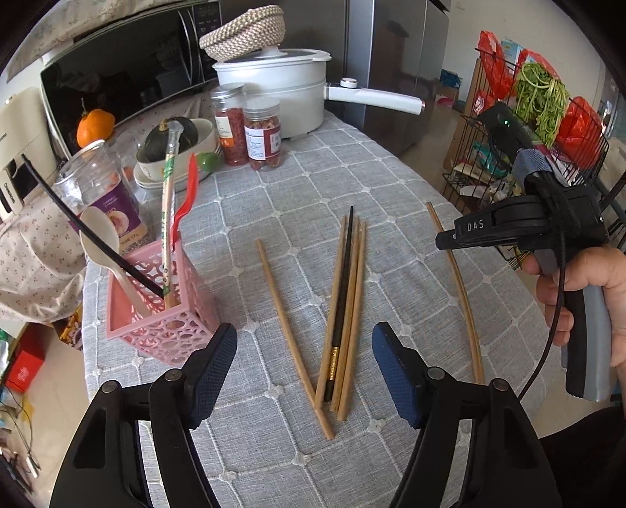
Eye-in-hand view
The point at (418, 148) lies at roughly 112 cm from the camera.
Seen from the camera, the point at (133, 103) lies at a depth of 34 cm.
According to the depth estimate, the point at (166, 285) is 18 cm from the camera.
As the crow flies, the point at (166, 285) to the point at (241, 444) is 16 cm.
